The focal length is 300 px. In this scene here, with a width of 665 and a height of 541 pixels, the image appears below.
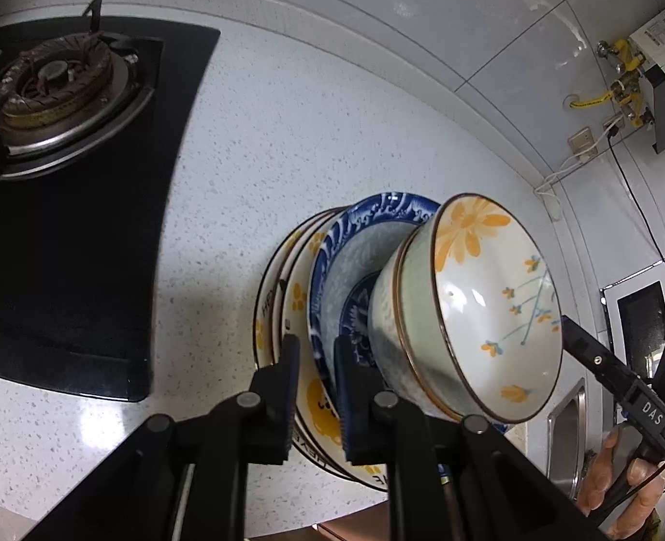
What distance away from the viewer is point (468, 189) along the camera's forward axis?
16.15 inches

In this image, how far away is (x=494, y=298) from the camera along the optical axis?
169 mm

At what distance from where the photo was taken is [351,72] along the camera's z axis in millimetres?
363

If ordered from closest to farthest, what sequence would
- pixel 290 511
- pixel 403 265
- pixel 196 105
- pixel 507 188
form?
pixel 403 265, pixel 290 511, pixel 196 105, pixel 507 188

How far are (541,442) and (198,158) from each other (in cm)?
57.1

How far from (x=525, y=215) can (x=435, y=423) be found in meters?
0.643

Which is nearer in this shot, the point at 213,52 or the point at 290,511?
the point at 290,511

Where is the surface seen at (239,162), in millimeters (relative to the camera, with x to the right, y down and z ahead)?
(-72, -84, 213)

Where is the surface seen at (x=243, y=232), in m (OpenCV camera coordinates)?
(-0.060, -0.026, 0.195)

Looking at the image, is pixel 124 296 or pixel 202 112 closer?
pixel 124 296

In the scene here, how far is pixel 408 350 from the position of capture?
103 millimetres

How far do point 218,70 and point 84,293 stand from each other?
0.817ft

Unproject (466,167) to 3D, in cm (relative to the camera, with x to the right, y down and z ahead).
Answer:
(22.5, -17.0, 43.9)

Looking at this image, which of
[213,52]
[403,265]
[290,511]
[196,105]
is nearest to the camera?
[403,265]

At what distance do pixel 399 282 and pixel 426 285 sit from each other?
1.8 centimetres

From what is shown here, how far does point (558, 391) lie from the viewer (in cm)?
40.1

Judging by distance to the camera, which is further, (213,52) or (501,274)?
(213,52)

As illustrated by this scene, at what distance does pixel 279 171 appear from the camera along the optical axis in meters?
0.231

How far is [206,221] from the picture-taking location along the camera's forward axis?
182 millimetres

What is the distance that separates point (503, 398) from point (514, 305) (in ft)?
0.198

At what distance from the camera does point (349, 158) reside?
286 mm

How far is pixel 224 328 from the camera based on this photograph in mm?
166

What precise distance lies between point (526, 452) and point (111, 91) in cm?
61.7
